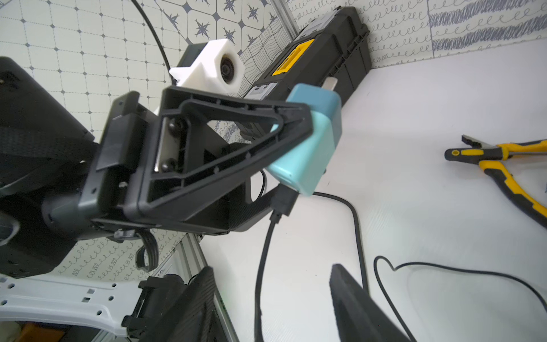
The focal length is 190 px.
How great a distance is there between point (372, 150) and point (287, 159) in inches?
15.08

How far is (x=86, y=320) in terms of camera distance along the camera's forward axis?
10.57 inches

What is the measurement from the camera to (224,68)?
157 millimetres

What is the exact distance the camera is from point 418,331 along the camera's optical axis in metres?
0.220

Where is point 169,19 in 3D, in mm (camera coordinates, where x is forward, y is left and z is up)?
(506, 269, 365)

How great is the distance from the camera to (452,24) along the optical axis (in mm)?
419

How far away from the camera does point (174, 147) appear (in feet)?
0.312

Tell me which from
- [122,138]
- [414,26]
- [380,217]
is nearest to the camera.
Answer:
[122,138]

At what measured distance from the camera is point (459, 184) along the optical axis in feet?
0.920

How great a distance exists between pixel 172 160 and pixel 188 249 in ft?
1.904

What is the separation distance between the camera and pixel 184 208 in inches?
3.29

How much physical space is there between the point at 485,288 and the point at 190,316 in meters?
0.307

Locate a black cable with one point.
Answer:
(266, 236)

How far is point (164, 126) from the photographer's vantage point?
0.093 m

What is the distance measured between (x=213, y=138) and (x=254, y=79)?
0.596 m

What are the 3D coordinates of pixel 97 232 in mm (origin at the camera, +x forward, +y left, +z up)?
(129, 118, -41)

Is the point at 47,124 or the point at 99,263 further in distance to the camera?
the point at 99,263
